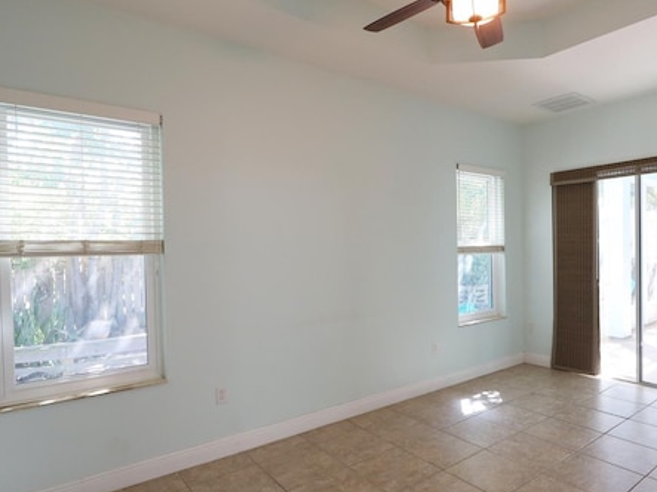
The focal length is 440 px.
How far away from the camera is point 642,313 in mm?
4001

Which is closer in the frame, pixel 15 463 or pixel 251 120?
pixel 15 463

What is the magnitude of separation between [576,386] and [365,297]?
236 centimetres

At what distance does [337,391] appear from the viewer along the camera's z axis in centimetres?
355

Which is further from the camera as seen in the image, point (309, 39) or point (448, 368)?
point (448, 368)

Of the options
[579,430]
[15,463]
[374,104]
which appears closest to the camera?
[15,463]

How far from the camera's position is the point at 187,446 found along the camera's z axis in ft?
9.62

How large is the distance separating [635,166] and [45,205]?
4.75 m

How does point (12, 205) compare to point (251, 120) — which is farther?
point (251, 120)

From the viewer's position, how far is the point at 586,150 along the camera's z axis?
435cm

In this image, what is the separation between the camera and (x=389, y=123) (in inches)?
154

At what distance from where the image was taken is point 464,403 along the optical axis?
3723 mm

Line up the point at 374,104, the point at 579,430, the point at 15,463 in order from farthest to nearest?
the point at 374,104
the point at 579,430
the point at 15,463

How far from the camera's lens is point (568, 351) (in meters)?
4.48

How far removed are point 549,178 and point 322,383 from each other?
133 inches

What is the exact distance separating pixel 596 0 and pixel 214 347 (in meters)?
3.50

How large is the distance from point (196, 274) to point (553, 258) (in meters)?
3.78

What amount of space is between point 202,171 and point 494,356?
11.8ft

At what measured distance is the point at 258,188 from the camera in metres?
3.24

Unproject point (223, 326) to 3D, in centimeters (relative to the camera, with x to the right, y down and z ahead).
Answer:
(-70, 56, 307)

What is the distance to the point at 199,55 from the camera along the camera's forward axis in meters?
3.05

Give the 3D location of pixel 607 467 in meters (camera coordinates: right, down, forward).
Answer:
(1.75, 1.40, 2.47)

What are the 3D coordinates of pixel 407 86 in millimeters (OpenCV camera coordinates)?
(715, -1415, 3884)
